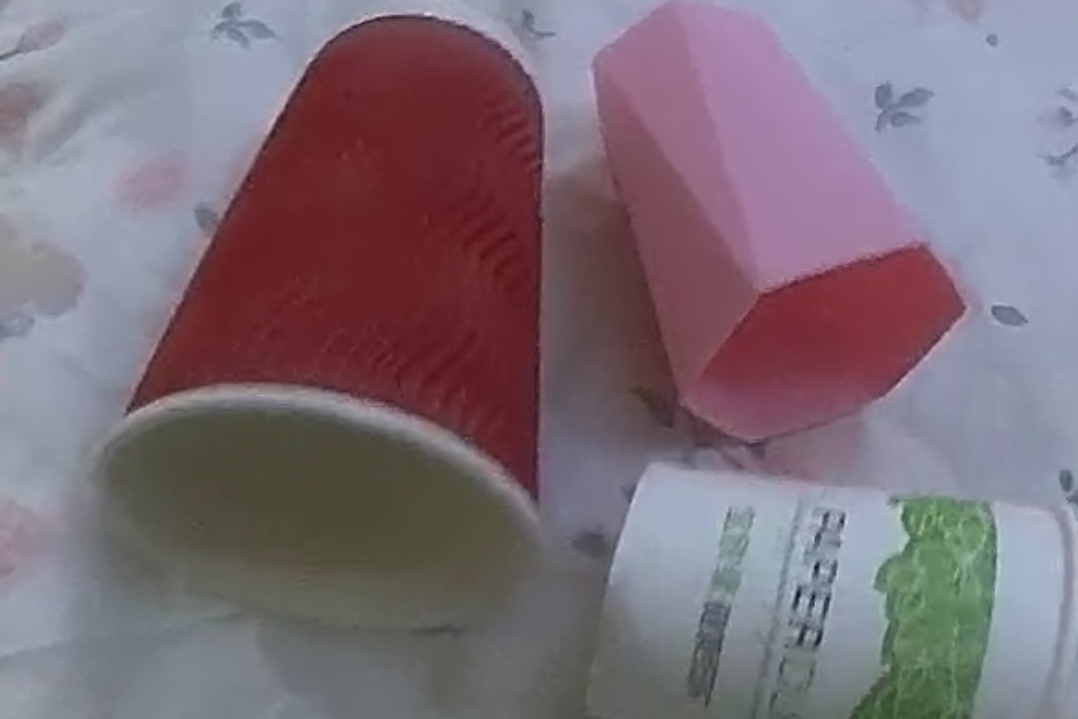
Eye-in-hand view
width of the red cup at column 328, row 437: 2.7 in
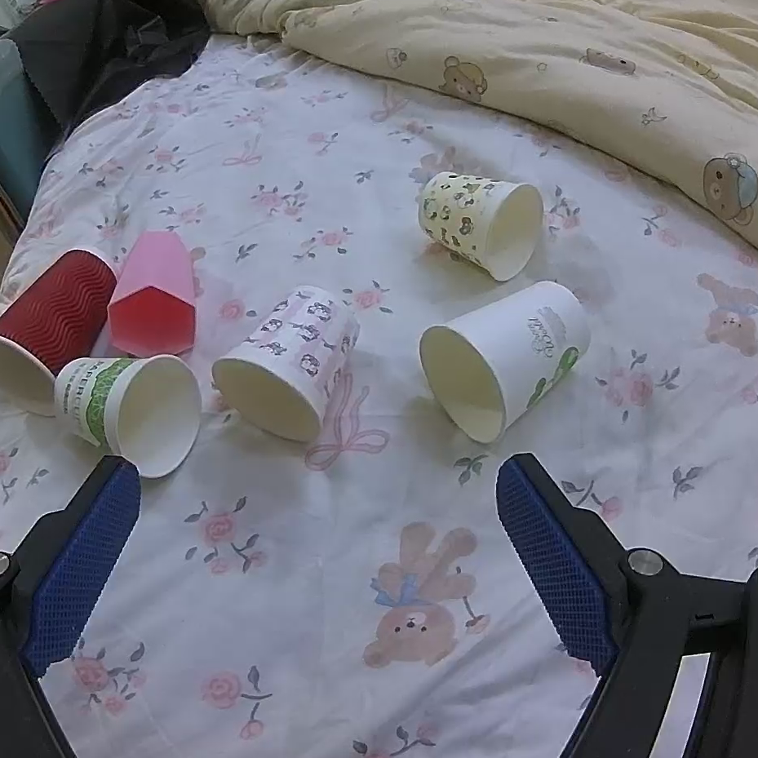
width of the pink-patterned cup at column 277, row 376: 2.1 in
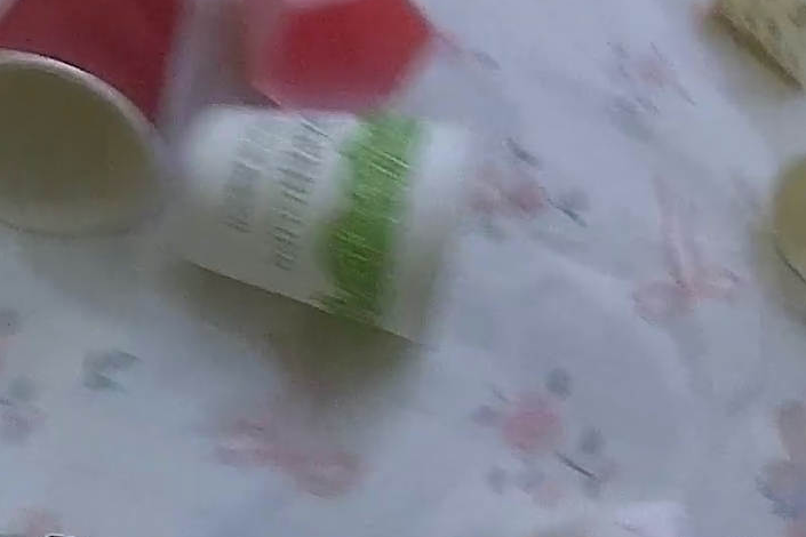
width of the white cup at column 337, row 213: 2.2 in
